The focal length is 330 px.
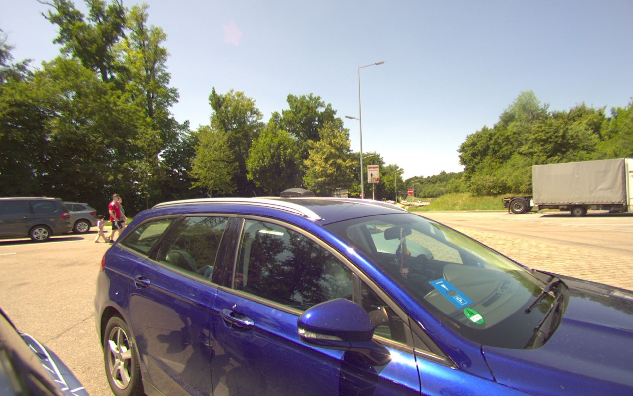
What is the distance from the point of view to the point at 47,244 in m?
12.4

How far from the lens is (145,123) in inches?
1234

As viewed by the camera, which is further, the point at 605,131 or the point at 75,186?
the point at 605,131

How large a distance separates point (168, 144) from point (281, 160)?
15469 millimetres

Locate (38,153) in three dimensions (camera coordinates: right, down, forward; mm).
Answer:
(-19505, -2982, 23521)

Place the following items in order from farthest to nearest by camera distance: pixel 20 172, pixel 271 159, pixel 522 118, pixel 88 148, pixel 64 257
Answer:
pixel 522 118
pixel 271 159
pixel 88 148
pixel 20 172
pixel 64 257

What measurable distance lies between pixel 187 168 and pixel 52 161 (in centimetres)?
1375

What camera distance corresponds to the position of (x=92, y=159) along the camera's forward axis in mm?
27215

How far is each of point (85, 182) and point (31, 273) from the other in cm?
2058

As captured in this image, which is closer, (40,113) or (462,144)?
(40,113)

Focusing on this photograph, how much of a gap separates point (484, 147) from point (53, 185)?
48737 millimetres

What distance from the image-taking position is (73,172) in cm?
2416

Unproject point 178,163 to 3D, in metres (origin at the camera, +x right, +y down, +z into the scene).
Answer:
(-15.20, -3.69, 37.46)

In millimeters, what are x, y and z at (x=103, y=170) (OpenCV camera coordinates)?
(-15629, -1926, 24699)

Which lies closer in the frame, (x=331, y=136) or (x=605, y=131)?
(x=331, y=136)

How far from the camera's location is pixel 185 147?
4080 centimetres

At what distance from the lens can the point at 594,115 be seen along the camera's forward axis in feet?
125

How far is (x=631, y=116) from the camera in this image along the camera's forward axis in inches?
1342

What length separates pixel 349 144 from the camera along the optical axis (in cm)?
2424

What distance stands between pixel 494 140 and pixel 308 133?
3745 cm

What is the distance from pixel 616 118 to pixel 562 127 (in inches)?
255

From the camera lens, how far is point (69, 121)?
90.4 ft

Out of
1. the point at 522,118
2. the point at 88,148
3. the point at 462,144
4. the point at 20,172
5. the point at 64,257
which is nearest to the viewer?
the point at 64,257
